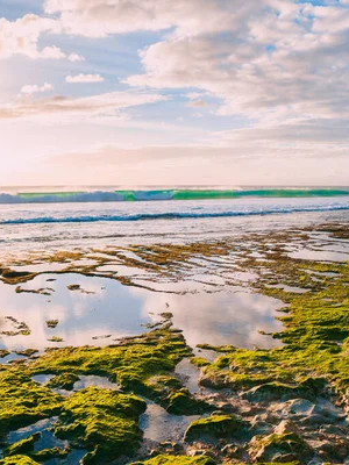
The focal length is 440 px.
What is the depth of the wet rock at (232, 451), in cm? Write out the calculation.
Endpoints: (221, 451), (242, 451)
Actual size ~ 21.1 cm
Size in pixels = 242 - 221 = 21 px
Depth = focal length * actual size / size in pixels = 440 * 21.1 / 21 = 442.1 cm
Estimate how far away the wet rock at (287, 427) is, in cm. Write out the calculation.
Endpoints: (273, 429), (299, 429)
Actual size ~ 27.3 cm
Size in pixels = 299 - 273 = 26 px
Depth = focal length * actual size / size in pixels = 440 * 27.3 / 26 = 462.0 cm
